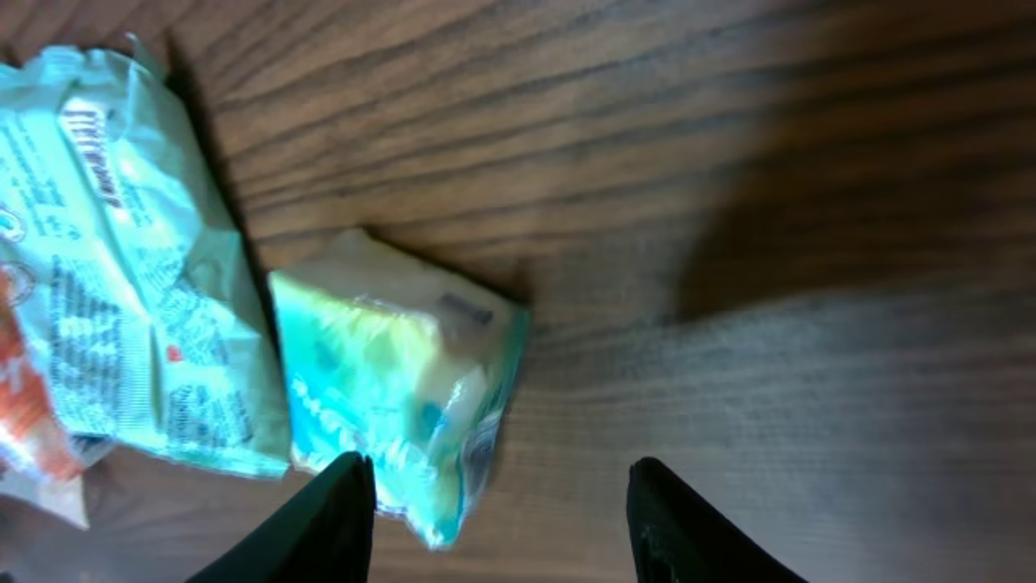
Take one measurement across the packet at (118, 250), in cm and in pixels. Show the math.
Physical span ~ 11.8 cm
Opposite edges: (61, 48), (178, 461)
Apparent span = sqrt((178 - 61)**2 + (461 - 48)**2) = 429 px
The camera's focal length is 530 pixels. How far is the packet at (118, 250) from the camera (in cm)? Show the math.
Distance from the camera = focal length * physical span / apparent span = 530 * 11.8 / 429 = 14.6 cm
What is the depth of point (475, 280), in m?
0.124
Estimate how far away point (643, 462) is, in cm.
8.9
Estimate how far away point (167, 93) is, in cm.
12.3
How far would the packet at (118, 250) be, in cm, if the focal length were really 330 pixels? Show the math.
Distance from the camera = focal length * physical span / apparent span = 330 * 11.8 / 429 = 9.1 cm
